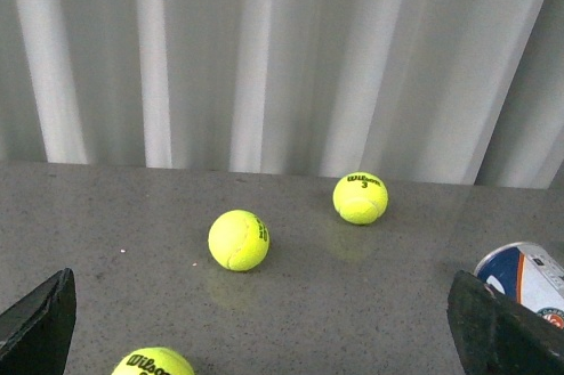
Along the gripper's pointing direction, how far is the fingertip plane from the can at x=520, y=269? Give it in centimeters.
19.0
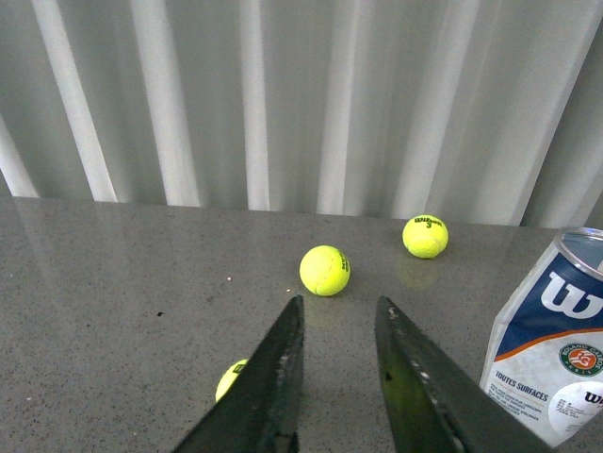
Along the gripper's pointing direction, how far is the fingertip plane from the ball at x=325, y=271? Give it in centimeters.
31.0
